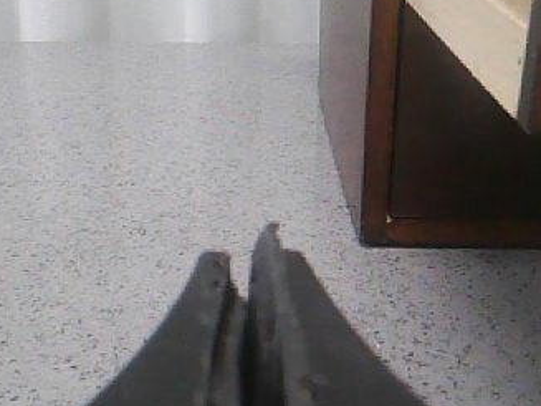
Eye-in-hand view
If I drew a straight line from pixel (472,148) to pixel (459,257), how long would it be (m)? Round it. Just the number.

0.05

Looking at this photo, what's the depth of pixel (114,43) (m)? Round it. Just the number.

0.78

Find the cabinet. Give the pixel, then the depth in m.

(361,12), 0.37m

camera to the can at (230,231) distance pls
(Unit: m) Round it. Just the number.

can not found

